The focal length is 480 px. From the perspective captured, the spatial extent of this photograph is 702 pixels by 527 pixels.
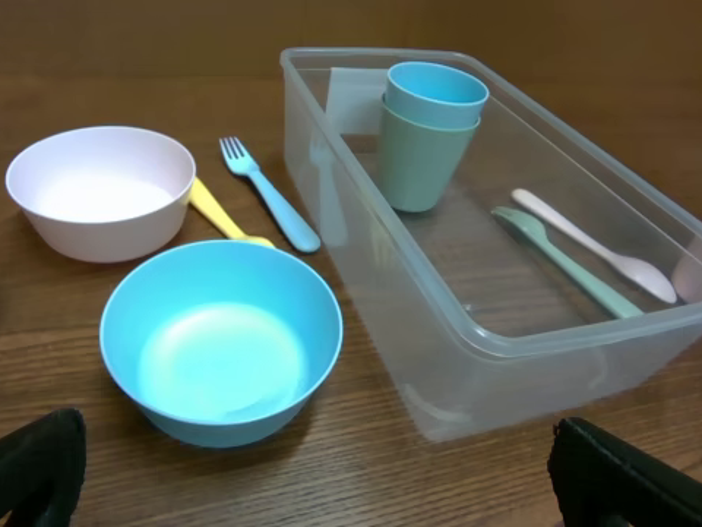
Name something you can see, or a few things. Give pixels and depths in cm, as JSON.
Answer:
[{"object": "blue bowl", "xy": [220, 337], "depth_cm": 27.7}]

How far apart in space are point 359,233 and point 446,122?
0.11 metres

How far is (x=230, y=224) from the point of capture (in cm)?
35.6

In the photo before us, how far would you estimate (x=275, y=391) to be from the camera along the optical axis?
0.26 m

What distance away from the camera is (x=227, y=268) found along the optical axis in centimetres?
28.3

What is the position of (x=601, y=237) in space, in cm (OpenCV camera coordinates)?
(16.5, -1.7, 32.3)

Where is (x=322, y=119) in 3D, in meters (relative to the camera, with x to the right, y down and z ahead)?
(-0.019, -0.091, 0.299)

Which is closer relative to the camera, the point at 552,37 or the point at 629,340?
the point at 629,340

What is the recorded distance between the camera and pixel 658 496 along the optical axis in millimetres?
69

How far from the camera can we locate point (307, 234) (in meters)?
0.36

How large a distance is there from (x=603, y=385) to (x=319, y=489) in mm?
165

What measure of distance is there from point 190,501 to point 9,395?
0.367ft

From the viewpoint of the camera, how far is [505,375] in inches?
8.16

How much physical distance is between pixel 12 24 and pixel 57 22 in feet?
0.14

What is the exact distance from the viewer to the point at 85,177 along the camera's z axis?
345 millimetres

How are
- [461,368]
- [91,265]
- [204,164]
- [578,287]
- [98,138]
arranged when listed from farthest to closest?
[204,164] → [578,287] → [98,138] → [91,265] → [461,368]

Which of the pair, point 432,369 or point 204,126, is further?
point 204,126

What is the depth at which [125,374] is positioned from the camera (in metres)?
0.23
